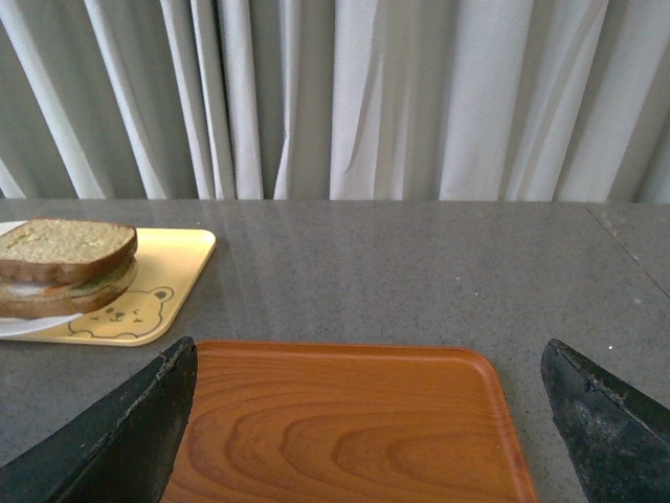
Input: From where this photo was taken, how far away is the brown wooden tray at (345, 430)?
Output: 13.5 in
Input: How far is the spot at (119, 86) from me, looking through this camera?
Output: 24.0 in
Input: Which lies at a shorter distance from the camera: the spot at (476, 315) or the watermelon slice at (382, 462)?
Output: This photo doesn't show any watermelon slice.
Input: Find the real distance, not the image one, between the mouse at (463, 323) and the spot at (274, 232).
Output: I don't see any mouse in this image.
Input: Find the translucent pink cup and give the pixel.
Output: I can't find the translucent pink cup in this picture.
